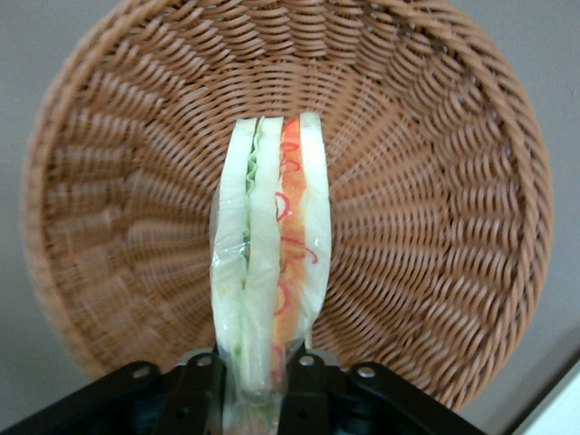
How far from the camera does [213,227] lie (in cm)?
16.2

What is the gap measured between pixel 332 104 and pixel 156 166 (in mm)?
121

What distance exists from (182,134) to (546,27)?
0.779ft

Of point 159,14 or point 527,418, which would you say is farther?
point 527,418

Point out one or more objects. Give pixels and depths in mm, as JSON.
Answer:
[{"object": "sandwich", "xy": [272, 245], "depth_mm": 147}, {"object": "basket", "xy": [435, 181], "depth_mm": 225}]

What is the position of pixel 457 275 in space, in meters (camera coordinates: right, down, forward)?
(0.106, 0.034, 0.226)

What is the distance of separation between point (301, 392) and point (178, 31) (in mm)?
190

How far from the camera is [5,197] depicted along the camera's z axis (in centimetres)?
25.3

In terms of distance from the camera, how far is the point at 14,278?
0.264m

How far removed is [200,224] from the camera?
23.9cm

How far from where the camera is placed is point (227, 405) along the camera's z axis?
0.408 ft

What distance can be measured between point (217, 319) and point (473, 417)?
241mm

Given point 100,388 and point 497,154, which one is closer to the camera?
point 100,388

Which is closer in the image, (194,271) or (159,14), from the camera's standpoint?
(159,14)

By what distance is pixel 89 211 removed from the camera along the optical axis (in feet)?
0.729

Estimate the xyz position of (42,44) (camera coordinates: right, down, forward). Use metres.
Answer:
(-0.167, -0.118, 0.233)

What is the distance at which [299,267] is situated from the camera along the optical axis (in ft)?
0.475

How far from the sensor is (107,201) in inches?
9.09
